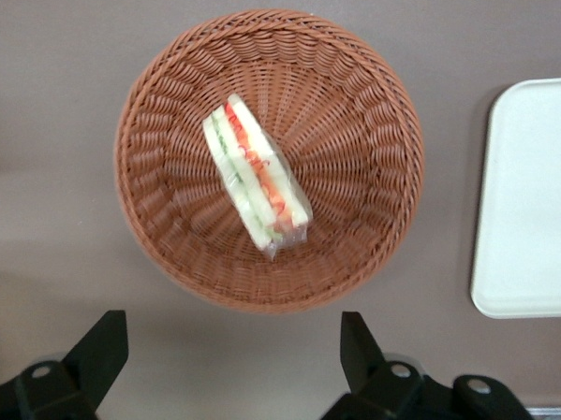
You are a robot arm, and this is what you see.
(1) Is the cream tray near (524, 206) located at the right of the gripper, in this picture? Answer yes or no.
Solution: yes
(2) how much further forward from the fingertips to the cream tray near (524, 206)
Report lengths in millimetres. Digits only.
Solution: 235
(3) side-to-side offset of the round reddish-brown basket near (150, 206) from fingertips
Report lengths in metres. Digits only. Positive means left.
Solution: 0.105
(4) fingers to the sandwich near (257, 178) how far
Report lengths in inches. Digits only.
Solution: 5.8
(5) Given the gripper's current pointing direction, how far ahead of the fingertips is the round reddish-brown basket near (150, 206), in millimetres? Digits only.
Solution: 219
